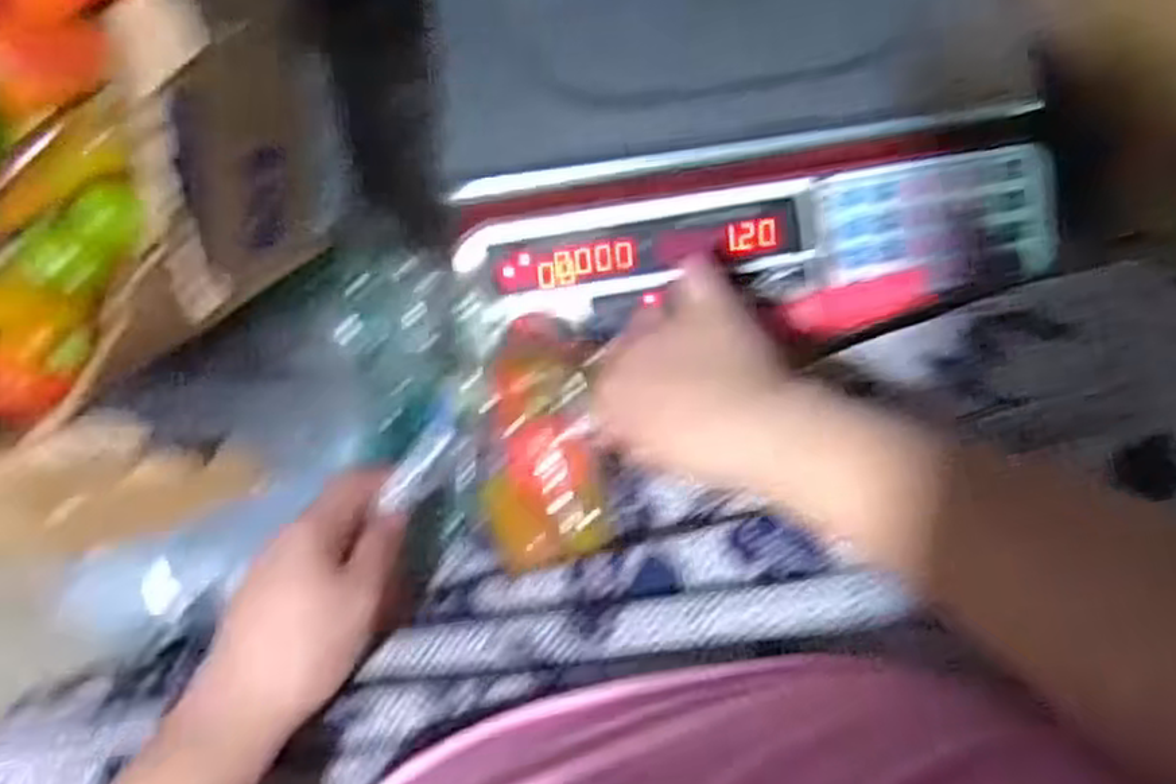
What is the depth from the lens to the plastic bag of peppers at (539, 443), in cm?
50.1
